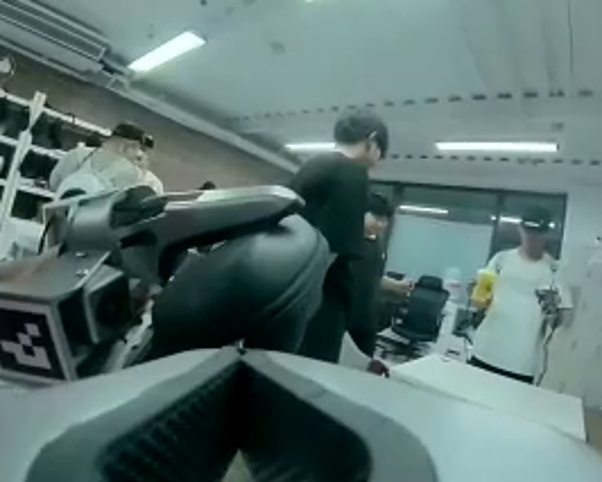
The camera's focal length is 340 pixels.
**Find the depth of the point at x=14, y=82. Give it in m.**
2.781 metres

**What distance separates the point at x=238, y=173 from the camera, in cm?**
542.6 centimetres

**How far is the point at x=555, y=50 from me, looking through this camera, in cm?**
200.7 centimetres

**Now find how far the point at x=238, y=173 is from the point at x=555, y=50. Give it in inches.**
177.1 inches

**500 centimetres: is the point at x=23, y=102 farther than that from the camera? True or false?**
false

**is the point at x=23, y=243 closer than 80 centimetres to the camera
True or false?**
false

